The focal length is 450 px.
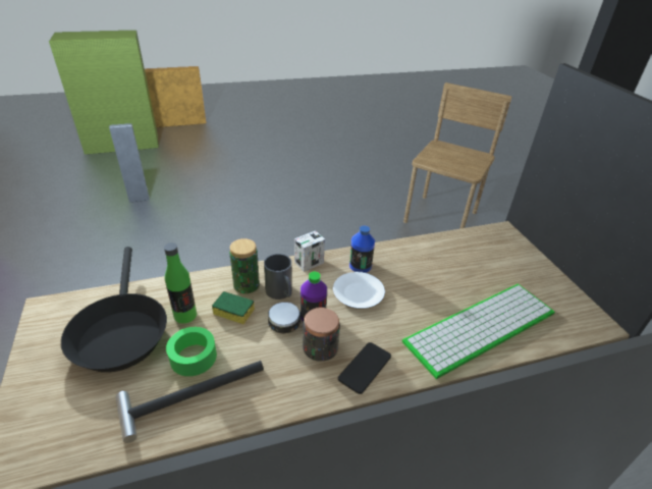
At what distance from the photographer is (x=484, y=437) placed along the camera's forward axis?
2.810ft

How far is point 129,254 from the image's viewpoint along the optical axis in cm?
128.1

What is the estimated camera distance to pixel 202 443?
0.923 metres

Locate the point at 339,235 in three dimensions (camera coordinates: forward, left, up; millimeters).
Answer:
(2975, -91, 57)

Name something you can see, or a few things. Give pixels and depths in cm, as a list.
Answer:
- can [284,318]: 115.5 cm
- phone [364,368]: 107.5 cm
- plate [359,289]: 129.4 cm

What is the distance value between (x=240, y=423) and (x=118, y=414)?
0.838 ft

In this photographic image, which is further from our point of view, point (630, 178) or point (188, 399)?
point (630, 178)

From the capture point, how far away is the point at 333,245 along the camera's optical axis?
2.895 m

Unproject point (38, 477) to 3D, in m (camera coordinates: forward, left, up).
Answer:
(0.858, 0.547, -0.442)

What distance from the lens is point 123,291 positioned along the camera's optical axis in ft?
3.912

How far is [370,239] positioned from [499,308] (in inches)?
15.85

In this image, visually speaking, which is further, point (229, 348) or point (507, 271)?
point (507, 271)

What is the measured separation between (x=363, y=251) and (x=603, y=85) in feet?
2.488

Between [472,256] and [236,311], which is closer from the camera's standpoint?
[236,311]

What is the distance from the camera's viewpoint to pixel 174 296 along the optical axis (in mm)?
1115

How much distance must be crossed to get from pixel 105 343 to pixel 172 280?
0.767ft

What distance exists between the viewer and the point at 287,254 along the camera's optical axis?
9.197 ft

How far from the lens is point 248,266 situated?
3.946 feet
